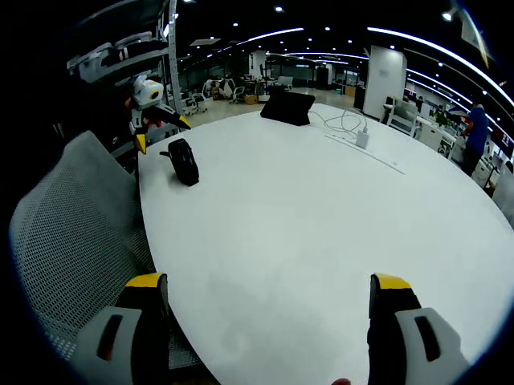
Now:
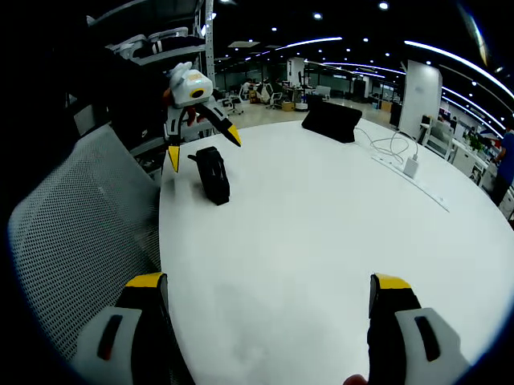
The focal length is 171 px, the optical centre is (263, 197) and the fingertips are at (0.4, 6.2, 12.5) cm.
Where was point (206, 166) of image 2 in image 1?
[177, 153]
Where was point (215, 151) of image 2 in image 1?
[184, 142]
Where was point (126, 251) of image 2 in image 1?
[117, 249]
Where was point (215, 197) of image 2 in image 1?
[187, 180]
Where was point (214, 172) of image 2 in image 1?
[184, 158]
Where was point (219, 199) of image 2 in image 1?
[190, 180]
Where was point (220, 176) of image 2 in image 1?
[189, 160]
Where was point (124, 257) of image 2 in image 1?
[116, 254]
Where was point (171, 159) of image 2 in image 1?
[140, 147]
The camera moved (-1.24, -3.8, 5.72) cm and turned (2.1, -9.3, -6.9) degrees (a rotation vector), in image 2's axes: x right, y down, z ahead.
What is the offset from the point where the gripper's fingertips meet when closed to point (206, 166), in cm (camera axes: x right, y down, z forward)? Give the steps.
Same point in image 1: (177, 153)
Lens distortion: too large to triangulate
Depth ~ 28.6 cm
Right of the camera ~ -10.0 cm
Down from the camera ~ -5.5 cm
Offset = (right, down, depth) - fingertips = (-10.0, -5.5, 28.6) - (0.4, 6.2, 12.5) = (-10.4, -11.7, 16.1) cm
Between the fingers? no
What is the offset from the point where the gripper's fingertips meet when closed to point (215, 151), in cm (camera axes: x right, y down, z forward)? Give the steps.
Same point in image 1: (184, 142)
Lens distortion: too large to triangulate
Depth ~ 29.8 cm
Right of the camera ~ -8.8 cm
Down from the camera ~ -8.4 cm
Offset = (right, down, depth) - fingertips = (-8.8, -8.4, 29.8) - (0.4, 6.2, 12.5) = (-9.2, -14.6, 17.3) cm
Between the fingers? no
